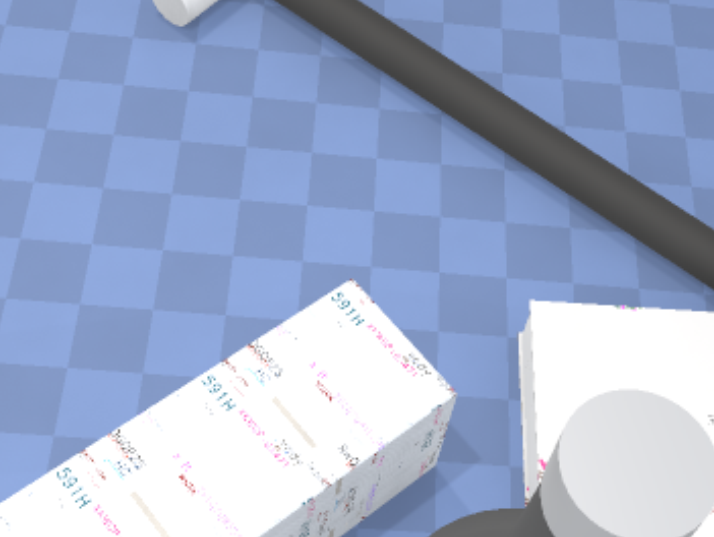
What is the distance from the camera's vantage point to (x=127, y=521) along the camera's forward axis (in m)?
0.458

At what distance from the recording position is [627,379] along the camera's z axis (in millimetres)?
549

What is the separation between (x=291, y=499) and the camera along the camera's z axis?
18.38 inches

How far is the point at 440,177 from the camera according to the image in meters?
0.638

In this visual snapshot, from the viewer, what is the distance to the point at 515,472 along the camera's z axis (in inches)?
21.83

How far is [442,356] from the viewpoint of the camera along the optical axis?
1.913 ft

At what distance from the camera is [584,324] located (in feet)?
1.846

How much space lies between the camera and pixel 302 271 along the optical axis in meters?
0.602

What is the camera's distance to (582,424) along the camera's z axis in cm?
23.2
